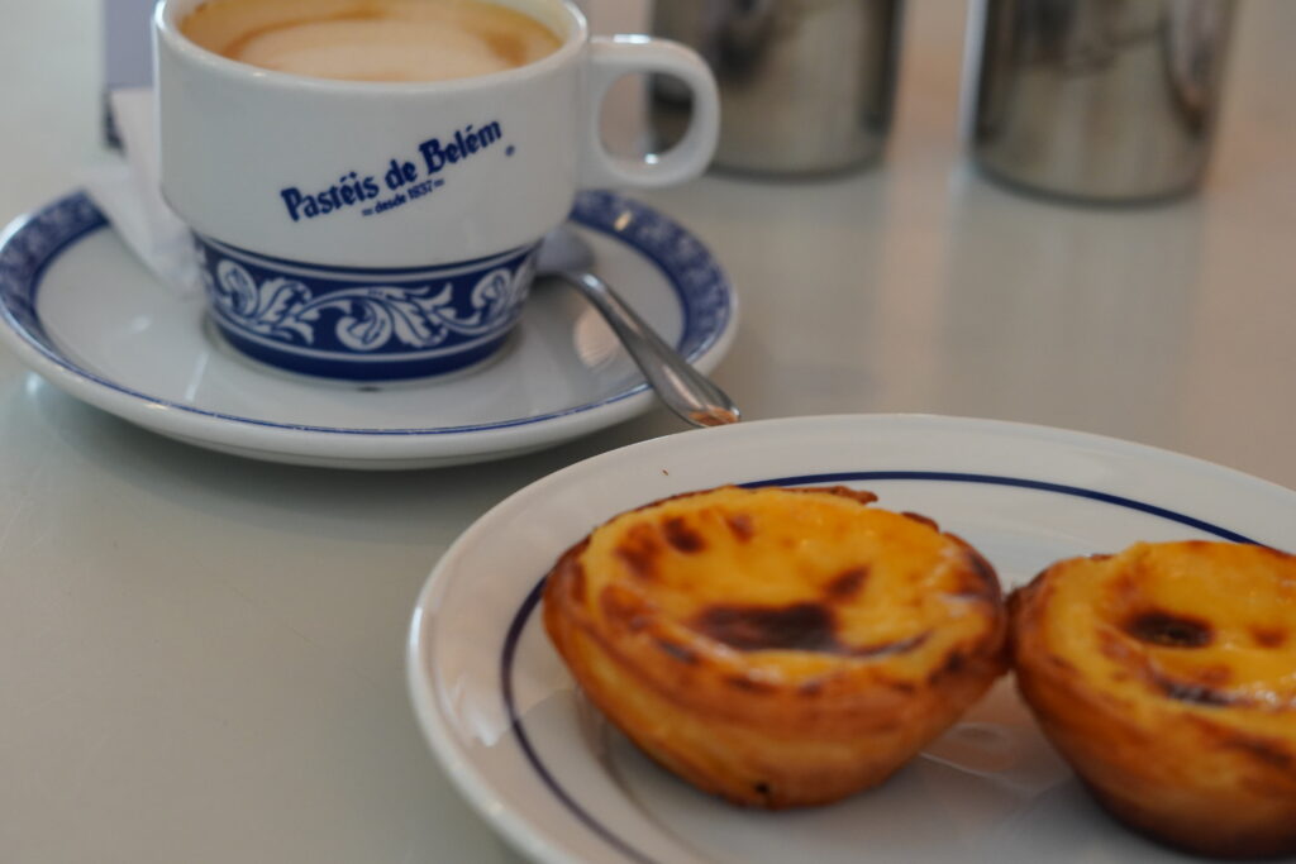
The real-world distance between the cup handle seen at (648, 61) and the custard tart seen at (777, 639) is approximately 18.2 cm.
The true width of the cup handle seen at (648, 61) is 2.7 cm.
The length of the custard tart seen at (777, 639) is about 6.7 cm.
